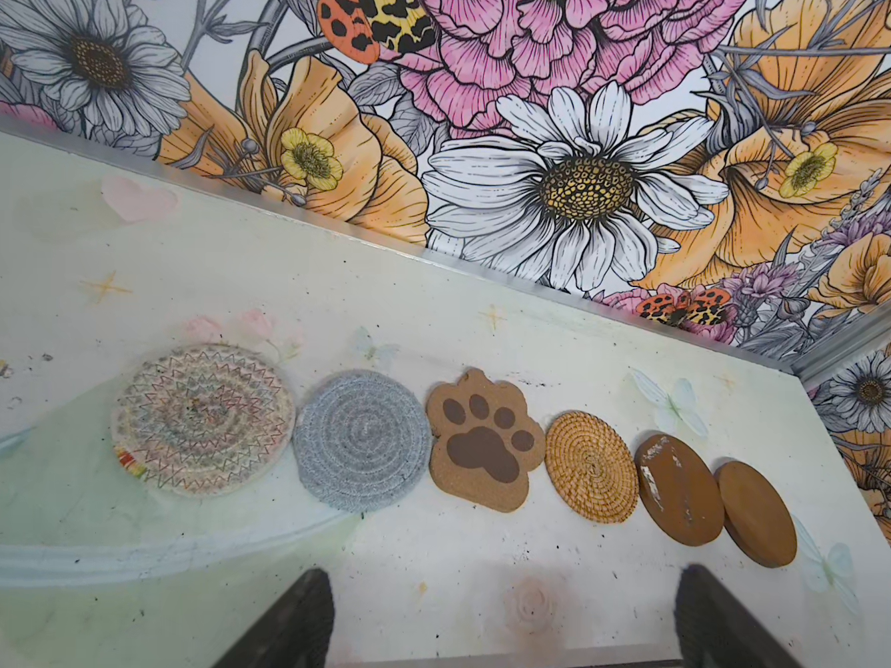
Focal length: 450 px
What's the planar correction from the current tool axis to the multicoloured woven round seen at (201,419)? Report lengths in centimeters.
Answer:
left by 20.6 cm, then down by 9.6 cm
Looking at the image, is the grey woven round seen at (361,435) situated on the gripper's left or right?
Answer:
left
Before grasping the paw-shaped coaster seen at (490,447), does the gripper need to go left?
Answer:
yes
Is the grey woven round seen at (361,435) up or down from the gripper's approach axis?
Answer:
down
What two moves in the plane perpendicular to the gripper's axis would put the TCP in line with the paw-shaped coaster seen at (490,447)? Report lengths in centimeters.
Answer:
left by 1.1 cm, then down by 17.1 cm
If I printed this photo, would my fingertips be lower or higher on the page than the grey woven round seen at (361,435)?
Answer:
lower
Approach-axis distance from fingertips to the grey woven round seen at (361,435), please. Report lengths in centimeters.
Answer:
22.3 cm
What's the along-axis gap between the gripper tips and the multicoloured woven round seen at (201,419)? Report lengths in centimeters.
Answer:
19.3 cm
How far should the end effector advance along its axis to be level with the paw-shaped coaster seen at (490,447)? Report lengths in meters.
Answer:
0.256 m
